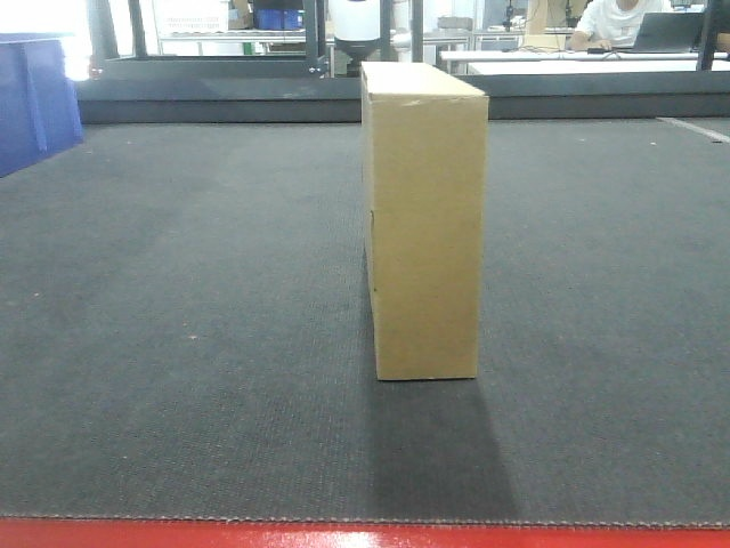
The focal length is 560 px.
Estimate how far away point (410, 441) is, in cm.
27.1
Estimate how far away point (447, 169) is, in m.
0.261
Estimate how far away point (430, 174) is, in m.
0.263
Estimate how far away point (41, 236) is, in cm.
54.6
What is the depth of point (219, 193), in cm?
68.2
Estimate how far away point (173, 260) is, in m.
0.492
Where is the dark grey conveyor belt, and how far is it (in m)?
(186, 308), 0.406 m
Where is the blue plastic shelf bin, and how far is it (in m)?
(40, 112), 0.794 m
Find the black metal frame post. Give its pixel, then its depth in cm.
(314, 32), 175.2 cm
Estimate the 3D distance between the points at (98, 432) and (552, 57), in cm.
355.7
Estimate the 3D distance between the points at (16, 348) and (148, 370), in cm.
10.2
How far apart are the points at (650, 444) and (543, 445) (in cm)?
5.0
